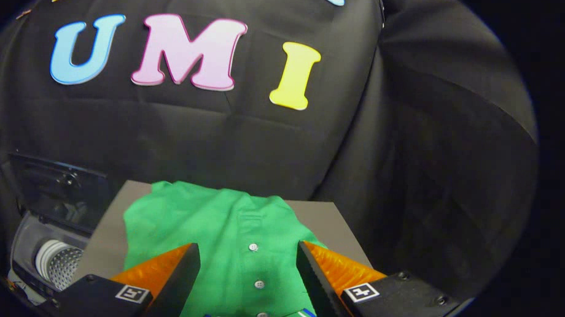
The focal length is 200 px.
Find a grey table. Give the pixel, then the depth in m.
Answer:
(107, 241), 0.152 m

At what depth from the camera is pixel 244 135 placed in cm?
74.4

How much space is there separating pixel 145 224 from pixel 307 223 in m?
0.238

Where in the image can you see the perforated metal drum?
(59, 263)

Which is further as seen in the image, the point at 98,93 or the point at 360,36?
the point at 360,36

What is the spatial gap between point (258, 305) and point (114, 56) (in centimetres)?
80.5

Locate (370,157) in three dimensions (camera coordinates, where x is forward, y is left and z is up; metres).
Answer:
(0.786, -0.370, 0.005)

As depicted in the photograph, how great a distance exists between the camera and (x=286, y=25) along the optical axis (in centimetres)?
59.0

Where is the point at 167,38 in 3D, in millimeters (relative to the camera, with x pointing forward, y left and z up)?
(462, 351, 458)

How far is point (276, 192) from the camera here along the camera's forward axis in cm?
94.3

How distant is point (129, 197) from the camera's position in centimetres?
22.9

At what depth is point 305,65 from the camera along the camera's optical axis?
0.696 metres

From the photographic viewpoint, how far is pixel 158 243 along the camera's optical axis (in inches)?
6.75

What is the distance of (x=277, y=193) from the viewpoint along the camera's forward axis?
95.0cm

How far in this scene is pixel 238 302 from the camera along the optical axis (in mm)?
138

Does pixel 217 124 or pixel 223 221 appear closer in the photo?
pixel 223 221

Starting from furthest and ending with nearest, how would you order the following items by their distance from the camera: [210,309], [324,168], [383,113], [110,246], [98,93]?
[324,168] > [383,113] > [98,93] > [110,246] > [210,309]

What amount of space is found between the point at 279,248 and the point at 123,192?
0.247m

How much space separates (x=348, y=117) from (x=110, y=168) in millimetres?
1031
